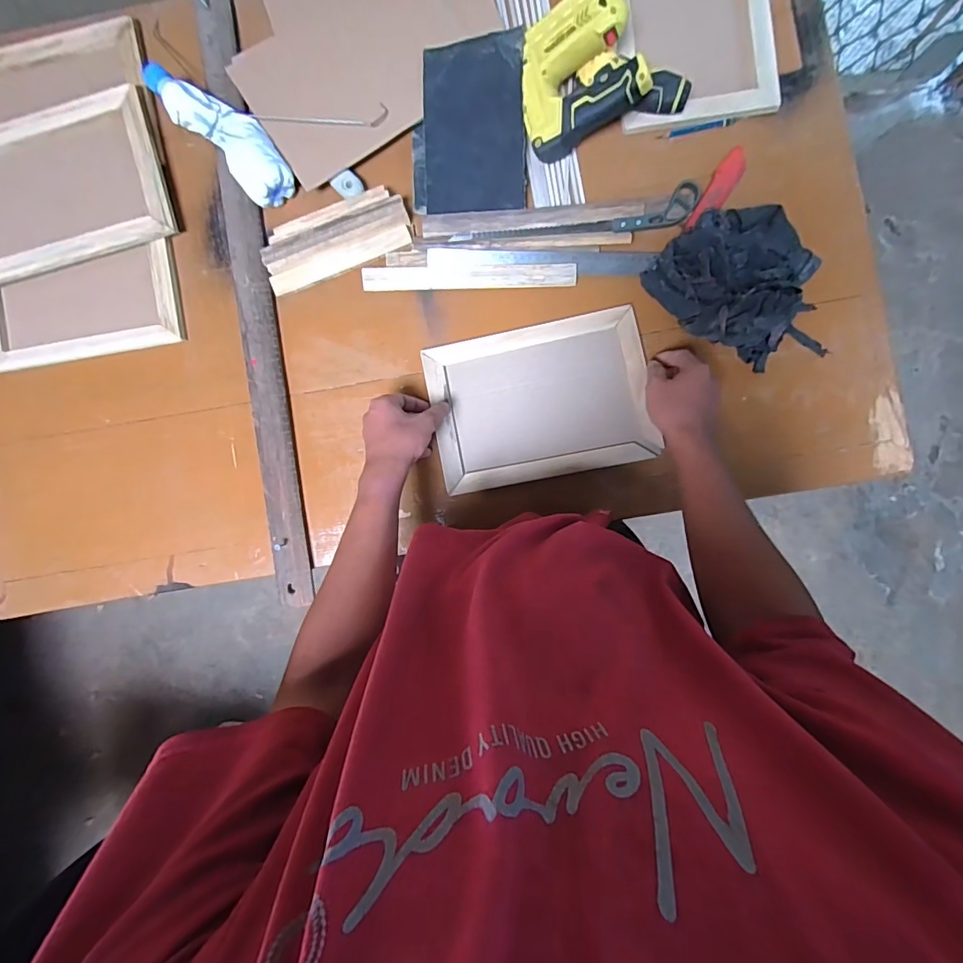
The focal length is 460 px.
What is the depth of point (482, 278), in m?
0.630
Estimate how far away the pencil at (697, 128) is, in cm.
63.2
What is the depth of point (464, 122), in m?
0.616
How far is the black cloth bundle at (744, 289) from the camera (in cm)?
59.3
